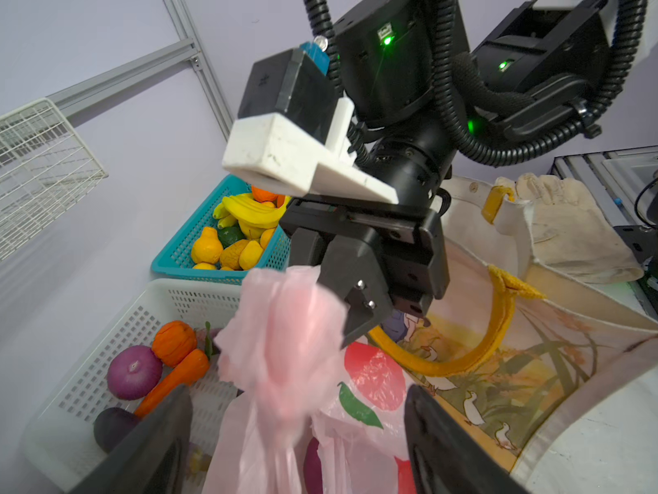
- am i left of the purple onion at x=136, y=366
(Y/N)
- N
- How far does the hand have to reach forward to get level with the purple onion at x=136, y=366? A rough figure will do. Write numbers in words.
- Two hundred forty-one millimetres
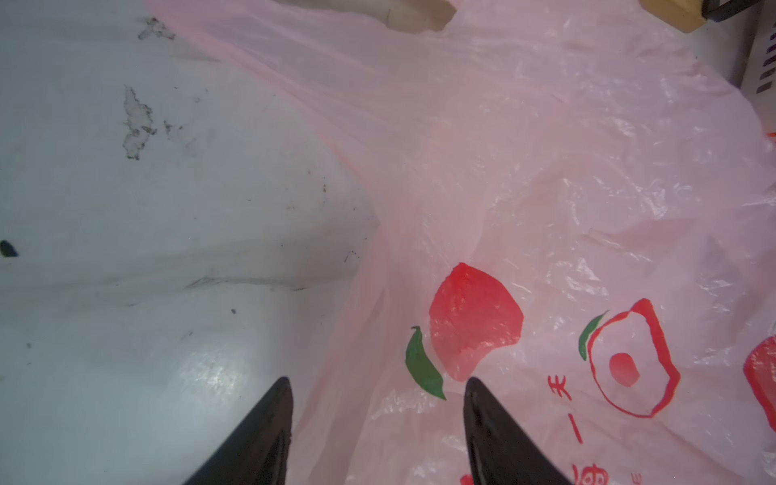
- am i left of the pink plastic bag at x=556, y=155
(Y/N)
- Y
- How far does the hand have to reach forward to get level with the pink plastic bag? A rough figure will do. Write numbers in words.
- Seventy-nine millimetres
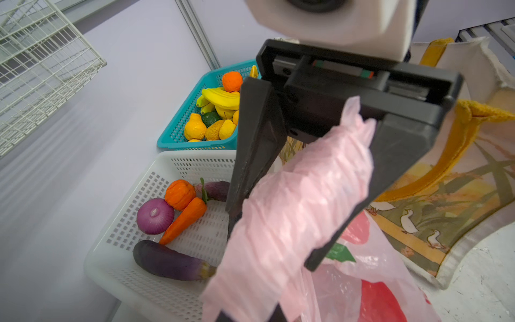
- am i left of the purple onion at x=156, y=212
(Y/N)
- N
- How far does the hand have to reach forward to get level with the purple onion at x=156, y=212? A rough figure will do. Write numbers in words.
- Two hundred forty-one millimetres
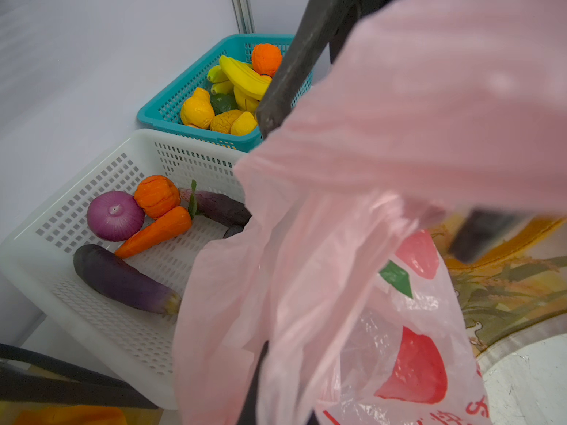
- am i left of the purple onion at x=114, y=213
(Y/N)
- N
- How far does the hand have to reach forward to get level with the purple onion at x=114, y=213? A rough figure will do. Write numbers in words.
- Two hundred sixty-nine millimetres
